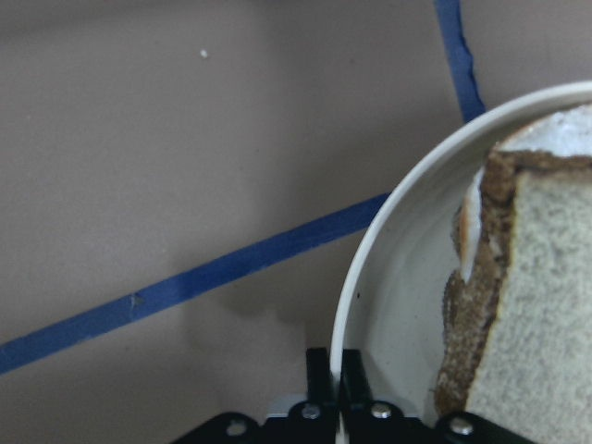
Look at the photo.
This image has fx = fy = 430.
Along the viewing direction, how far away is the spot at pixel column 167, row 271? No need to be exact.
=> 0.15 m
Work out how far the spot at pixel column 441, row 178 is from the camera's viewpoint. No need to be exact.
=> 0.15 m
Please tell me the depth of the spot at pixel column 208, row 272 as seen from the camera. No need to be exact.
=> 0.15 m
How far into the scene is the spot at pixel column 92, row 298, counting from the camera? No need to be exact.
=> 0.15 m
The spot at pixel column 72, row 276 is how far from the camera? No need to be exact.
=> 0.15 m
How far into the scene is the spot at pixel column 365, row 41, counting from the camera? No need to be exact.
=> 0.15 m
